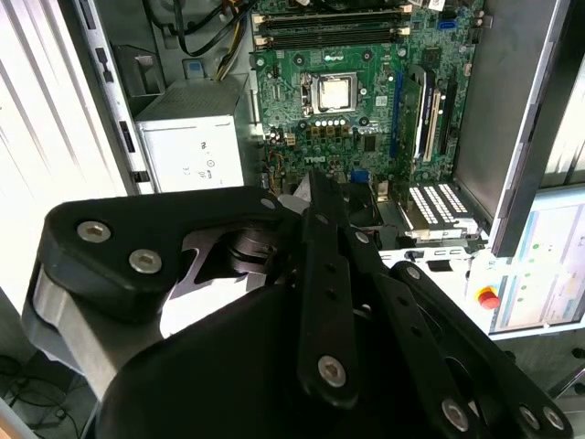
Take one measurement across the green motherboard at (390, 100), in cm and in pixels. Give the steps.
Actual size ≈ 24.4 cm
Edges: (259, 100), (464, 100)
Size in the image = 464 − 259 = 205 px
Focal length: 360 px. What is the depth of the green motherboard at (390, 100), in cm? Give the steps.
Depth = focal length × actual size ÷ size in the image = 360 × 24.4 ÷ 205 = 42.8 cm
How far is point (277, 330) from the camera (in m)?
0.077
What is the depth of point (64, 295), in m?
0.072
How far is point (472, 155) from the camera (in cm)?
42.8
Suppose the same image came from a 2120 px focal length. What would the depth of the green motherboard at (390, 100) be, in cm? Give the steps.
Depth = focal length × actual size ÷ size in the image = 2120 × 24.4 ÷ 205 = 252.3 cm
